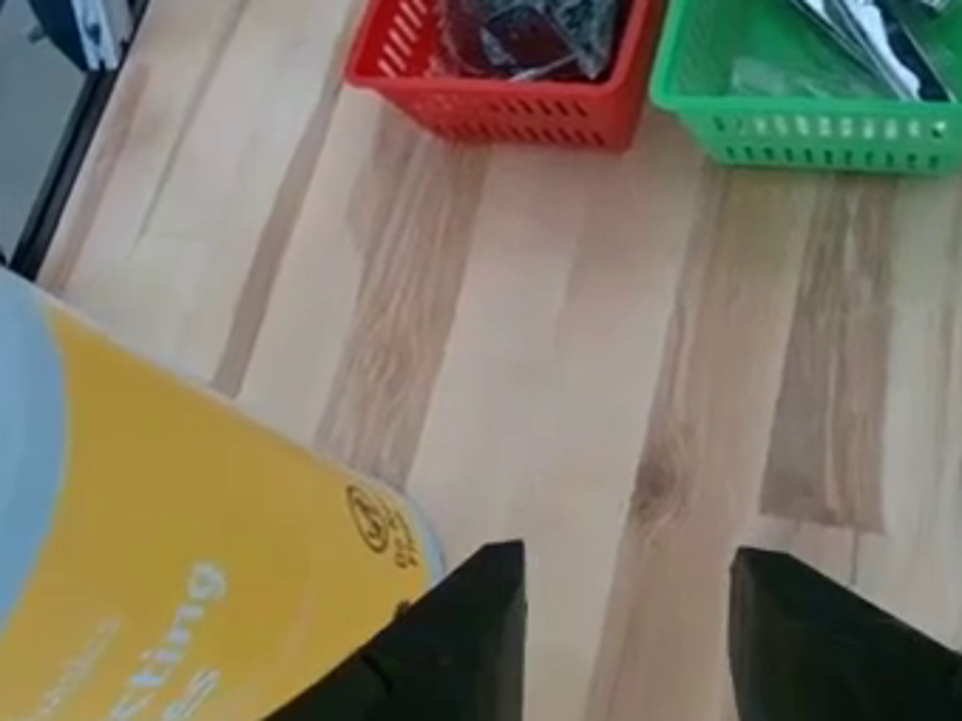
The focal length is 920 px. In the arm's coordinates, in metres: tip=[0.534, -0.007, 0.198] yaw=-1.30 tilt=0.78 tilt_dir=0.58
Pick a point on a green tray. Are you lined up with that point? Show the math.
Green tray: pixel (730, 21)
Spot straight below the gripper: (759, 704)
Offset right in the image ≈ 0.012 m (measured parallel to the ground, though from here the point appears left of the landing spot)
Offset up in the image ≈ 0.251 m
Image right, in the arm's axes = (cos(yaw), sin(yaw)) = (cos(-1.30), sin(-1.30)) = (0.267, -0.964)
Image up, in the arm's axes = (-sin(yaw), cos(yaw)) = (0.964, 0.267)
Move = offset right * image right + offset up * image up = 0.012 * (0.267, -0.964) + 0.251 * (0.964, 0.267) = (0.245, 0.055) m
New position = tip + move = (0.534, -0.007) + (0.245, 0.055) = (0.779, 0.048) m
Length of the move = sqrt(0.245^2 + 0.055^2) = 0.251 m
Lined up (within 0.02 m)? 0.251 >= 0.02, so no
